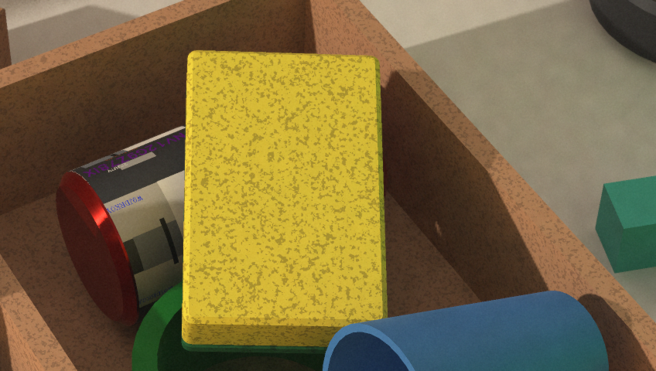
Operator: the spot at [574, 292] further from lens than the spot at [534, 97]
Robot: no
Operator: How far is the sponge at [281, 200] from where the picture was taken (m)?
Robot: 0.737 m
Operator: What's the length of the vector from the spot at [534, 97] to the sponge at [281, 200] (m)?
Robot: 0.213 m
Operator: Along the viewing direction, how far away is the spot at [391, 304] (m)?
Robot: 0.822 m
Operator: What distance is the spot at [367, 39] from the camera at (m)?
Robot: 0.826 m
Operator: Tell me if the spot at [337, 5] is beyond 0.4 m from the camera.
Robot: yes
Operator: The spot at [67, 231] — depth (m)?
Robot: 0.808 m
